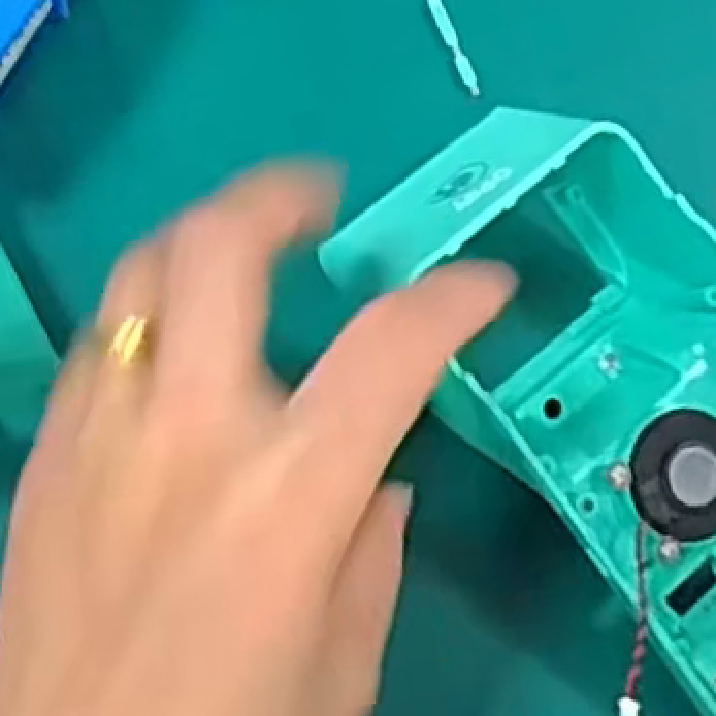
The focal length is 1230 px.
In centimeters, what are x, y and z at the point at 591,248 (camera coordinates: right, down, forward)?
(6.8, -3.3, 37.2)

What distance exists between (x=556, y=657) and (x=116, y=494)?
0.15 meters

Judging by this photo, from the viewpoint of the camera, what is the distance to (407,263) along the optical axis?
0.32 m

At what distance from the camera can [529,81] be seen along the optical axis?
1.281 feet

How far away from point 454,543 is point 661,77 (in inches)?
6.47

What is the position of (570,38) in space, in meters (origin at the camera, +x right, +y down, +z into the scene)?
(0.067, -0.102, 0.397)

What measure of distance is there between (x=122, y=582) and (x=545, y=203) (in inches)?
7.40

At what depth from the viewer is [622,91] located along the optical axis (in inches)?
15.49

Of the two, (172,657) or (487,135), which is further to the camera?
(487,135)

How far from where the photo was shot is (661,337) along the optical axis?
362 millimetres

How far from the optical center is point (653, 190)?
34.0 centimetres

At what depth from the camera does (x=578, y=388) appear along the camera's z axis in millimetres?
363

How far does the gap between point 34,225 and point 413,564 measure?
0.474 ft

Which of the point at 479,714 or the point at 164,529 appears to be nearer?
the point at 164,529

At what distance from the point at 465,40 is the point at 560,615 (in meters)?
0.18

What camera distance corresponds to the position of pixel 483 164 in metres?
0.34

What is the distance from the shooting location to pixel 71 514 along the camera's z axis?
0.824 ft

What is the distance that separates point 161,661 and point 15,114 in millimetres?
195

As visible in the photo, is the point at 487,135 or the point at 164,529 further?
the point at 487,135

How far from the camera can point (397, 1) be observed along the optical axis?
394 millimetres

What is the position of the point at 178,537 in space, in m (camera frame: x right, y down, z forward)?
(-0.034, 0.034, 0.236)
